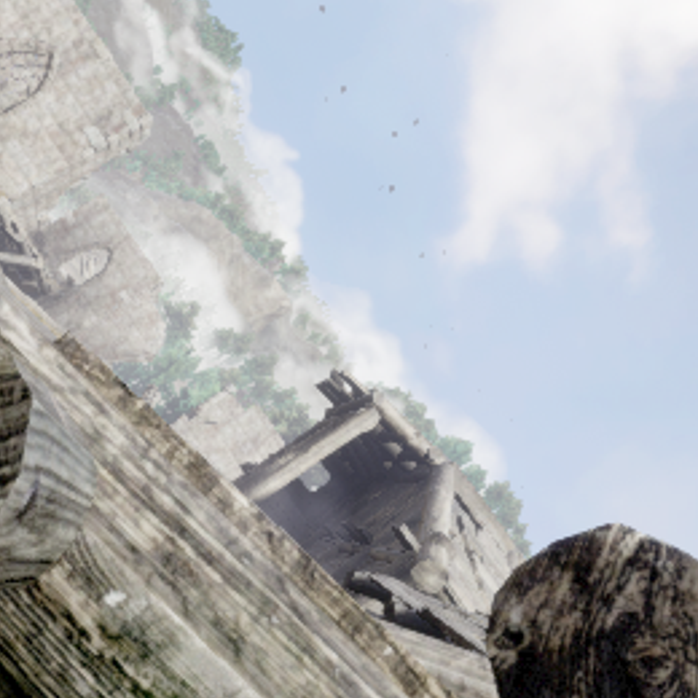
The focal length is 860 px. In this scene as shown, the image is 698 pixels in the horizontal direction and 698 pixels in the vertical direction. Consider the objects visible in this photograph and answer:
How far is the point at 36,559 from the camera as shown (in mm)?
1041

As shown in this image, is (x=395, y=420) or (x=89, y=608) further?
(x=395, y=420)

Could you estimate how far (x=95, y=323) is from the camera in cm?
4831

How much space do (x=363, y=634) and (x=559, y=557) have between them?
0.46m

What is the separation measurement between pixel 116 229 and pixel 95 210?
1.59 metres

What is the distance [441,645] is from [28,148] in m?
22.6

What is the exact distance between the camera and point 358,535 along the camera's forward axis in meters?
17.6

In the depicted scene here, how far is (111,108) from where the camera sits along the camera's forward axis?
84.3 feet

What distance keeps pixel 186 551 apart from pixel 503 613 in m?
0.67

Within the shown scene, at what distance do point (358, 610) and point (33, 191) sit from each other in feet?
86.5

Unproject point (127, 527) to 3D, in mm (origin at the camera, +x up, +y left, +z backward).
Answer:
(-252, 312, -1197)

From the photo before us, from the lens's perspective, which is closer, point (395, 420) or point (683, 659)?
point (683, 659)

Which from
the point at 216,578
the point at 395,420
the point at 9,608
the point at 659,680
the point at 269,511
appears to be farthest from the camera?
the point at 269,511

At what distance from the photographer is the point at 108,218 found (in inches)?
1941

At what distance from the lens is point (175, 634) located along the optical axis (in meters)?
1.16

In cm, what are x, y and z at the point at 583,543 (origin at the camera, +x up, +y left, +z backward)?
(-38, -45, -166)

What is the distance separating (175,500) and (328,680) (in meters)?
0.35

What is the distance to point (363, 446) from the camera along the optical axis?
79.7 feet

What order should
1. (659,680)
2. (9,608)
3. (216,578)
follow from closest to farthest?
(9,608) < (216,578) < (659,680)

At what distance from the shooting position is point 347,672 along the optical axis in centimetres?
129

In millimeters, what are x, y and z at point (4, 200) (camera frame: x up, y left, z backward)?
(4215, 9840, -24533)

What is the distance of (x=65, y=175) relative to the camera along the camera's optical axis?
2606 centimetres
